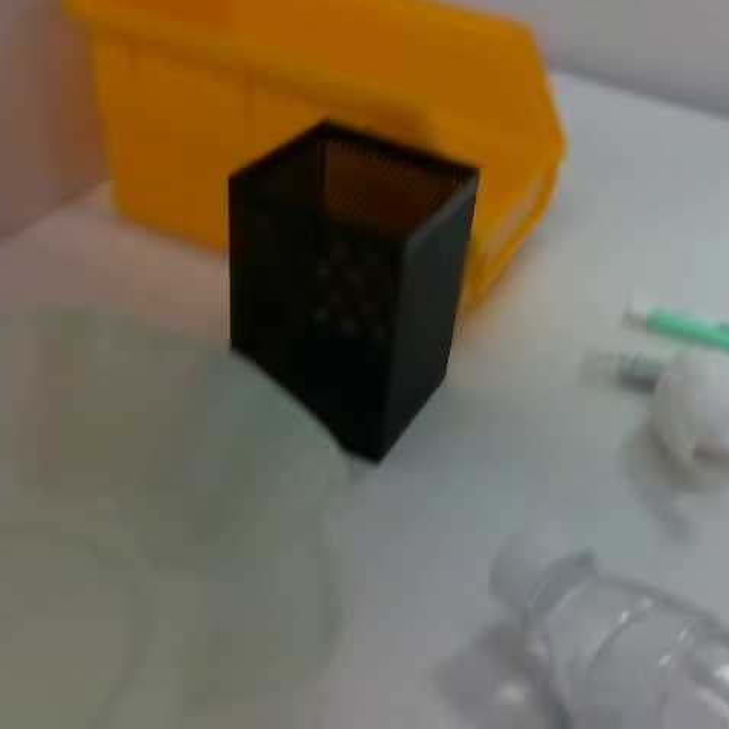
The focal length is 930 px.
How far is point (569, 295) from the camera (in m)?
0.513
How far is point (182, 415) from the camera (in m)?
0.336
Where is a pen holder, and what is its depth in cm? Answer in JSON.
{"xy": [392, 260], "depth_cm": 32.2}
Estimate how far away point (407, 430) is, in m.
0.400
